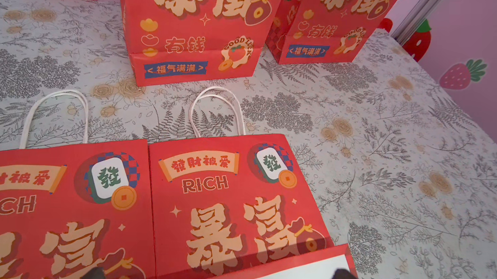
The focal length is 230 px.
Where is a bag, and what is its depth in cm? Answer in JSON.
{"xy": [237, 215], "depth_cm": 27.2}
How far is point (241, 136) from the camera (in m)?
0.332
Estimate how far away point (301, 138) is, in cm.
36.5
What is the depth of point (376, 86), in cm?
49.2
